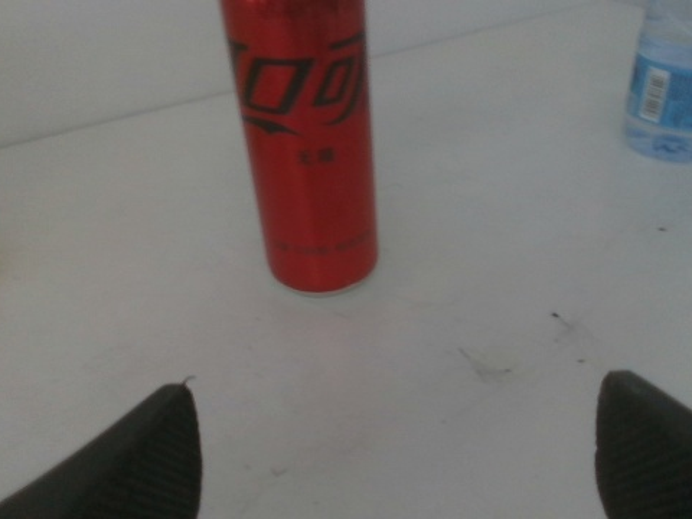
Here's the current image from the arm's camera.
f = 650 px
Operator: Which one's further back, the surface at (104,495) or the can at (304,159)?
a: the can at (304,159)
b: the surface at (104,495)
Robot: a
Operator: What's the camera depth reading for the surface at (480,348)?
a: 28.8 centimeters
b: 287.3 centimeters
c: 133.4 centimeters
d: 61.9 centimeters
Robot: a
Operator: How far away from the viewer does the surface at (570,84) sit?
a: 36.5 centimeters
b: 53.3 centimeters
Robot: b
